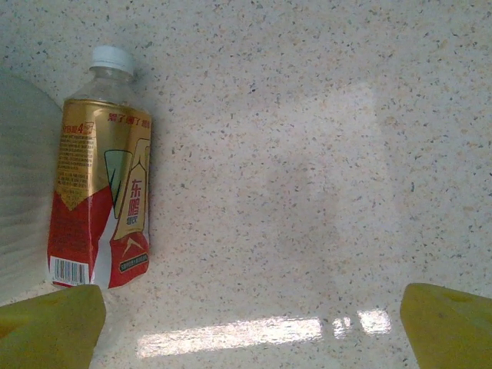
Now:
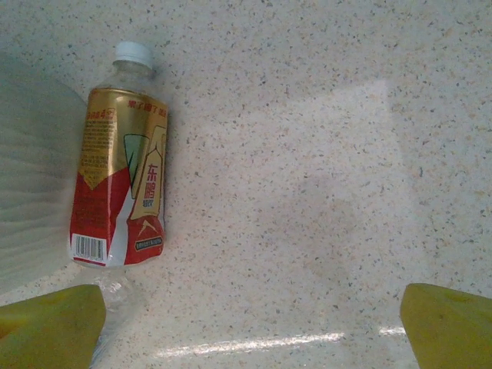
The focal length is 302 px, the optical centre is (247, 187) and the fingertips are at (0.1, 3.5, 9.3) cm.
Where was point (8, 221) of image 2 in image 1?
out of view
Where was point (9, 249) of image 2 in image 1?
out of view
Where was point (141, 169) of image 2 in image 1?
[124, 186]
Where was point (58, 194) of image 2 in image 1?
[33, 213]
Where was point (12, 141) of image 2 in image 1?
out of view
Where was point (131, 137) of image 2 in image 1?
[112, 154]
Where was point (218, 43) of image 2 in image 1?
[205, 46]
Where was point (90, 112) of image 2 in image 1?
[66, 125]
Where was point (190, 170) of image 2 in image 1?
[176, 181]
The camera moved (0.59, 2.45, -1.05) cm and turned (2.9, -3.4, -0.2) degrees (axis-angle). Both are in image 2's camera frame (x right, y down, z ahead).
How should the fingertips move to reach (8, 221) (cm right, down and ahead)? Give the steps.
Same point in image 1: out of view, so can't triangulate
Depth: about 19.5 cm
Right of the camera: about -15.6 cm
Down from the camera: about 2.2 cm
From the fingertips = (right, down, depth) - fingertips = (-15.6, 2.2, 19.5) - (0.1, 3.5, 9.3) = (-15.7, -1.3, 10.2) cm
Would the fingertips close on that exact spot? no
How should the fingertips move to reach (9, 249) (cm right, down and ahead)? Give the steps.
Same point in image 1: out of view, so can't triangulate
Depth: about 20.3 cm
Right of the camera: about -16.2 cm
Down from the camera: about 4.2 cm
From the fingertips = (right, down, depth) - fingertips = (-16.2, 4.2, 20.3) - (0.1, 3.5, 9.3) = (-16.3, 0.7, 11.0) cm
Would the fingertips close on that exact spot? no
